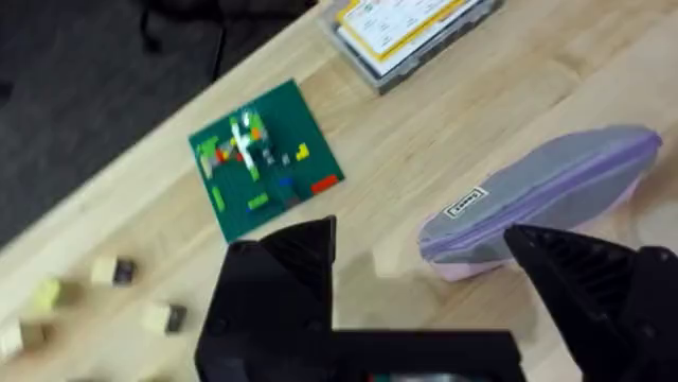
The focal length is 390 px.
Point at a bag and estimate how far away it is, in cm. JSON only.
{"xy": [575, 176], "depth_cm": 31.9}
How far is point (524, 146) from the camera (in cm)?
41.9
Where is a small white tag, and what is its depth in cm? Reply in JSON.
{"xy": [456, 210], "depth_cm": 35.8}
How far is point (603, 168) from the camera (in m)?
0.319
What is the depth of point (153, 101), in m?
1.621
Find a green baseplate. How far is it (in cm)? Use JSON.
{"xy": [286, 181], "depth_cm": 45.4}
